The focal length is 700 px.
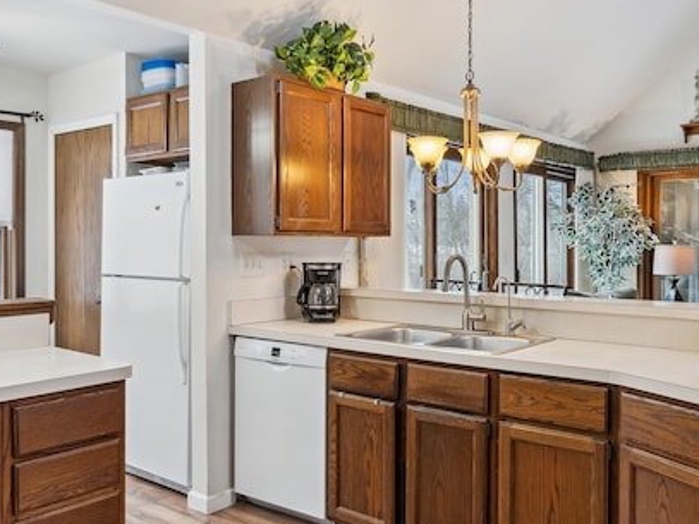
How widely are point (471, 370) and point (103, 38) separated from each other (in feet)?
9.44

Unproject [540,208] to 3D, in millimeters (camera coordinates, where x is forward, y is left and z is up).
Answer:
(6713, -1852, 516)

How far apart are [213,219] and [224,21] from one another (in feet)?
3.17

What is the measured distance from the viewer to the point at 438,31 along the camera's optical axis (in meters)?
4.44

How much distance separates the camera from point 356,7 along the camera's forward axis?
3.88 meters

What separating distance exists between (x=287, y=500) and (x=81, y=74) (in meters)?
3.11

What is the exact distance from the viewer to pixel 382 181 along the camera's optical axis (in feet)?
12.9

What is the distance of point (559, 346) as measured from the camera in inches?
112

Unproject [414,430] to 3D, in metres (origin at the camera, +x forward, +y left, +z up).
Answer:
(2.82, -0.27, -0.68)

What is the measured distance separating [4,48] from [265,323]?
94.9 inches

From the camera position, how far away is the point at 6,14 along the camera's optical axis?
147 inches

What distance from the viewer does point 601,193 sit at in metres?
7.07

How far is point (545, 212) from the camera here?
267 inches

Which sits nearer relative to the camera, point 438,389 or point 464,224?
point 438,389

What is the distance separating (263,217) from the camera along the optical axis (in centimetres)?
343

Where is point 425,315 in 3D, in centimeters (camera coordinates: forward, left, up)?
(357, -39, -27)

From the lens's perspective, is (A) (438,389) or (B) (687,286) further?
(B) (687,286)

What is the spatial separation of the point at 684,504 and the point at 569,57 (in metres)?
4.31

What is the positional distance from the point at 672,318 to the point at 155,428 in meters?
2.65

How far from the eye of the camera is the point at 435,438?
2.76 metres

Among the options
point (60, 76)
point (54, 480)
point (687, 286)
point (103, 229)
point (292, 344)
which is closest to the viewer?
point (54, 480)

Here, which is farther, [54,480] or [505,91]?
[505,91]

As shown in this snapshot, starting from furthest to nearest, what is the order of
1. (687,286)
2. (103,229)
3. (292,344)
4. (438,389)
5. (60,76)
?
(687,286) → (60,76) → (103,229) → (292,344) → (438,389)
